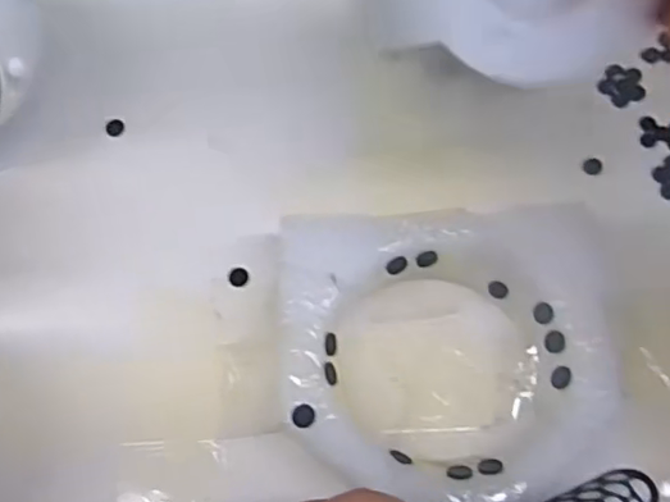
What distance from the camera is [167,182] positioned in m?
0.38

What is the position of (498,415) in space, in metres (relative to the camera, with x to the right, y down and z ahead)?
(0.077, 0.078, 0.346)

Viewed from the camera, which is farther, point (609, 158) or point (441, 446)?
point (609, 158)

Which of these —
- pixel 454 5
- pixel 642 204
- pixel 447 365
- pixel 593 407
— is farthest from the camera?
pixel 642 204

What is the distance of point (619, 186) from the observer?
0.40 m

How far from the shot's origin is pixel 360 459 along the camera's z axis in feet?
0.99

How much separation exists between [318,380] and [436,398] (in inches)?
2.75

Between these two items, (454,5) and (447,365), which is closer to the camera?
(454,5)

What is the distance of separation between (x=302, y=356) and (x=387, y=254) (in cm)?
6.3

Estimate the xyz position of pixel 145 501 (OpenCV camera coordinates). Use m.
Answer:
(-0.085, 0.113, 0.317)

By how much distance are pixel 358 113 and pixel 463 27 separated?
12.7cm

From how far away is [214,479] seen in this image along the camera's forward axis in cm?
32.2

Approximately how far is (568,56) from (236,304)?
18.4cm

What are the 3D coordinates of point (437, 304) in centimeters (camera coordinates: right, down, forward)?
(5.0, 2.7, 36.5)

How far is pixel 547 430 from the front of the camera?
0.32 meters

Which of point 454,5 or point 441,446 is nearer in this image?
point 454,5

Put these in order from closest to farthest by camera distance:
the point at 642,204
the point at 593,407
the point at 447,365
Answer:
the point at 593,407
the point at 447,365
the point at 642,204

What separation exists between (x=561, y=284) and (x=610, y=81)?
150 millimetres

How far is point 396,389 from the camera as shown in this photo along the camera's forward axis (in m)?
0.35

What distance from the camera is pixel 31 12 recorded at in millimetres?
334

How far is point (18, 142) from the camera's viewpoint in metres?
0.38

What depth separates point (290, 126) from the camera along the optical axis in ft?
1.26

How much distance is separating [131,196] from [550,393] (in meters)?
0.23
